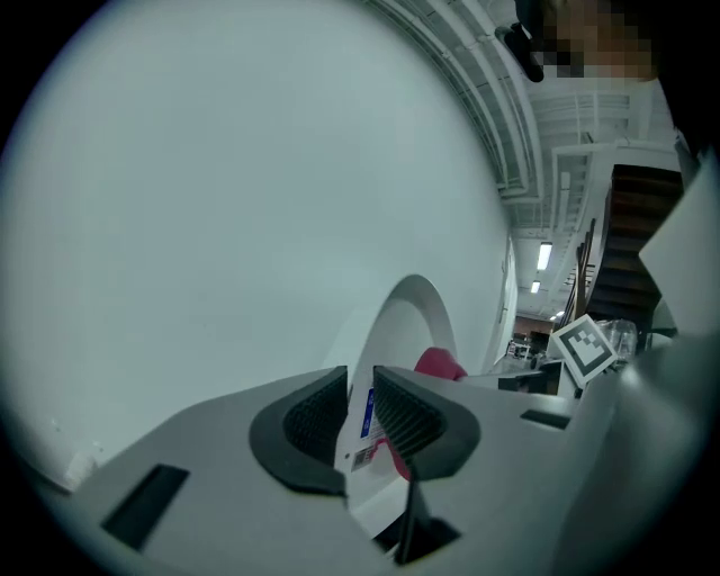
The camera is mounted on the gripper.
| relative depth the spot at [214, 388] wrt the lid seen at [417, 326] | -6 inches |
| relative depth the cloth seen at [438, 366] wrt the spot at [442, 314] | -6 inches |
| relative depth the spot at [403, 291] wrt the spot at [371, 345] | 2 inches |
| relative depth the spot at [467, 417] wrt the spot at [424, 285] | -10 inches |
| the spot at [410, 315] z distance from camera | 12 inches |
